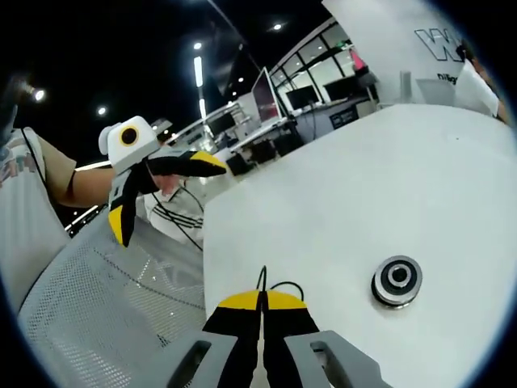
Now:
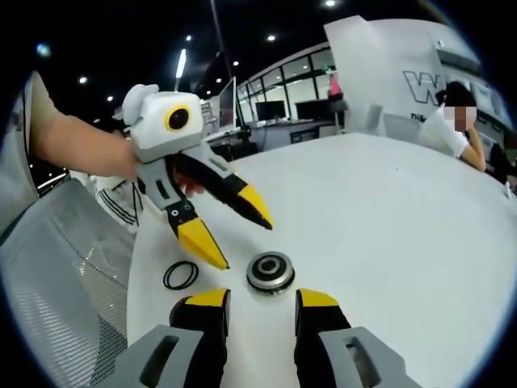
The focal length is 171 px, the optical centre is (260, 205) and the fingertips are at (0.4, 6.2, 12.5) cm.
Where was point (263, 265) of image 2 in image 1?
[394, 274]
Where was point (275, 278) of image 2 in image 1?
[405, 292]
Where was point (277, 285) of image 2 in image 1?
[406, 300]
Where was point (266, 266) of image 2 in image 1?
[397, 275]
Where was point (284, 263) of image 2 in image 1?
[415, 273]
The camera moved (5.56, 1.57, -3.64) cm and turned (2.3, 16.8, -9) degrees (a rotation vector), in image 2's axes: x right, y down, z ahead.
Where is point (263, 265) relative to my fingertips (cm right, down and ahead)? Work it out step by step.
Match in image 1: (394, 274)
Lens distortion: too large to triangulate
Estimated depth ≈ 14.9 cm
Right of the camera ≈ 0.3 cm
Down from the camera ≈ 5.5 cm
Offset = (right, down, depth) - fingertips = (0.3, 5.5, 14.9) - (0.4, 6.2, 12.5) = (-0.1, -0.7, 2.4) cm
Would closing now pinch that exact spot? no
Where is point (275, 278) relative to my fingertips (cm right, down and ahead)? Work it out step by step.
Match in image 1: (405, 292)
Lens distortion: too large to triangulate
Estimated depth ≈ 13.6 cm
Right of the camera ≈ 1.3 cm
Down from the camera ≈ 6.2 cm
Offset = (right, down, depth) - fingertips = (1.3, 6.2, 13.6) - (0.4, 6.2, 12.5) = (0.9, 0.0, 1.1) cm
Would closing now pinch that exact spot? maybe
